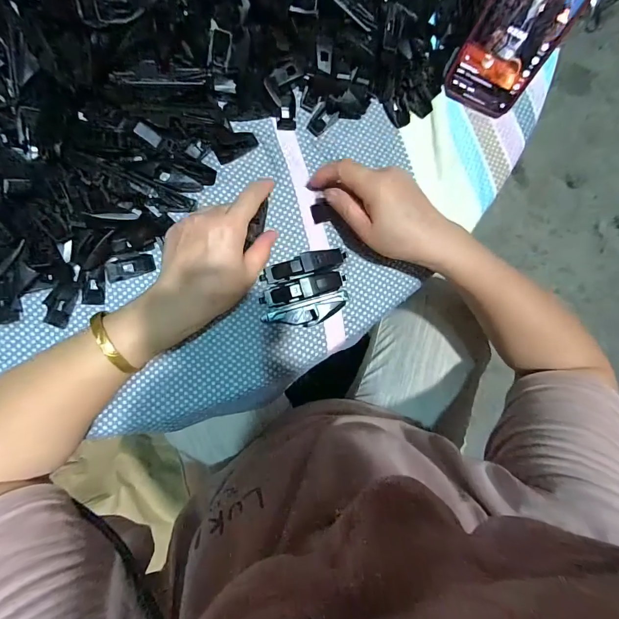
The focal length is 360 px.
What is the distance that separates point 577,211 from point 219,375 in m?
1.559

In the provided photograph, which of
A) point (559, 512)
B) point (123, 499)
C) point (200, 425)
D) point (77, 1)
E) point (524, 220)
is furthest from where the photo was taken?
point (524, 220)

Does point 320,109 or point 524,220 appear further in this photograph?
point 524,220

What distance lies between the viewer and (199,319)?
278 millimetres

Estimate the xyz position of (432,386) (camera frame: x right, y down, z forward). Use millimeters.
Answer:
(158, 99, 458)

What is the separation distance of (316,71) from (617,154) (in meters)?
1.588

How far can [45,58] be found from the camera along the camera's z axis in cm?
28.5

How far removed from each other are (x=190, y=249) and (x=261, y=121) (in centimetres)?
16.3

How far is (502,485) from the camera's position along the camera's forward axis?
0.839ft

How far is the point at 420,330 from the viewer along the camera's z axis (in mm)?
452

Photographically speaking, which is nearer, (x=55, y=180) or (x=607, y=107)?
(x=55, y=180)

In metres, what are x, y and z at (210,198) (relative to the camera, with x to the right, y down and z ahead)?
(-0.092, -0.104, 0.334)

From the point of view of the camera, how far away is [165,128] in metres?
0.307

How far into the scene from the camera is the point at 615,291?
136.5 centimetres

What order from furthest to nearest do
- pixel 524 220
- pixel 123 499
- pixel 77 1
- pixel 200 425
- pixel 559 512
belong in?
1. pixel 524 220
2. pixel 123 499
3. pixel 200 425
4. pixel 77 1
5. pixel 559 512

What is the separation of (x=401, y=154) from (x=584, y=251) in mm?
1395

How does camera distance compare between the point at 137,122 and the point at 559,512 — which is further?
the point at 137,122

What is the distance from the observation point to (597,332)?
55.53 inches

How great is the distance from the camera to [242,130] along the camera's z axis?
0.340 meters

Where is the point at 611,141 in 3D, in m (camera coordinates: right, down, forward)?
(1.170, -0.651, 1.378)

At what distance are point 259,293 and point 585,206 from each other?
60.91 inches

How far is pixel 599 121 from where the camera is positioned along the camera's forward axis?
1416mm

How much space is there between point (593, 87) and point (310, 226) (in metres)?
1.801
